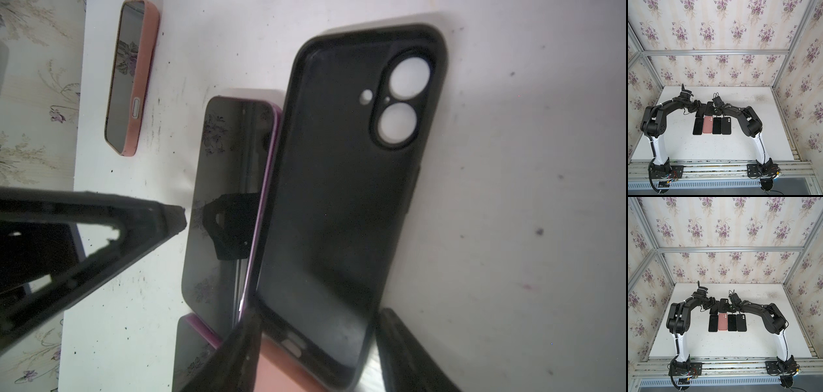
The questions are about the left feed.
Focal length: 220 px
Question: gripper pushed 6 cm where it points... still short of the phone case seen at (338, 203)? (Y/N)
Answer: N

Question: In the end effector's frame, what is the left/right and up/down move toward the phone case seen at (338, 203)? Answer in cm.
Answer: 1.2 right; 3.6 up

